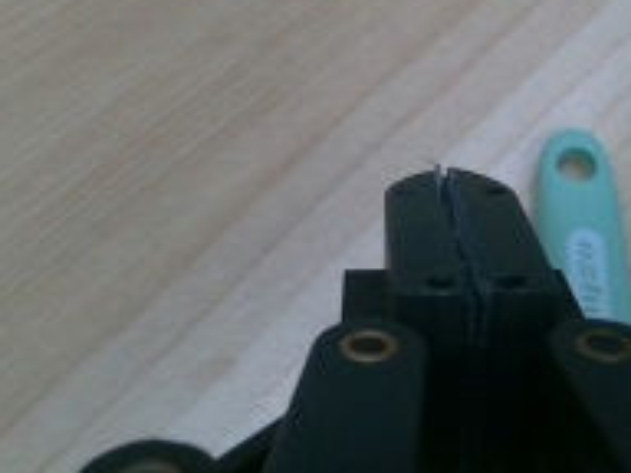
1. I need to know which is nearer the camera, the spot at (504,303) or the spot at (336,106).
spot at (504,303)
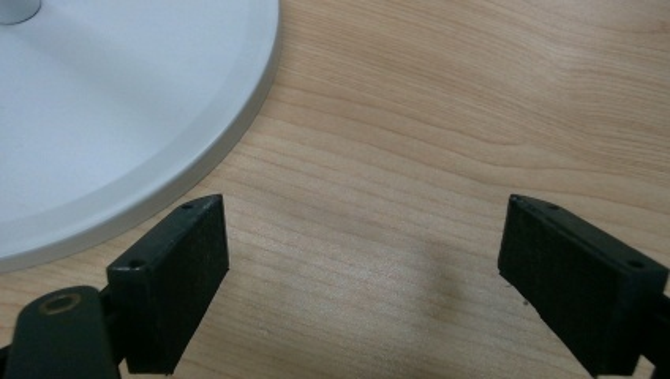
2. I need to know which is nearer the camera, the spot at (441,176) or the spot at (356,41).
spot at (441,176)
